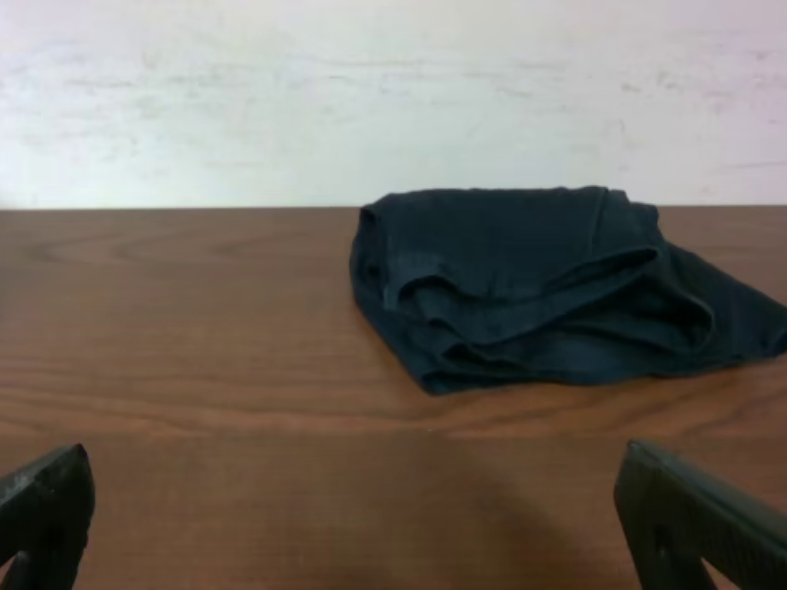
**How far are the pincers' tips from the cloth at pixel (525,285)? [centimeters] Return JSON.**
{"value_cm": 33.1}

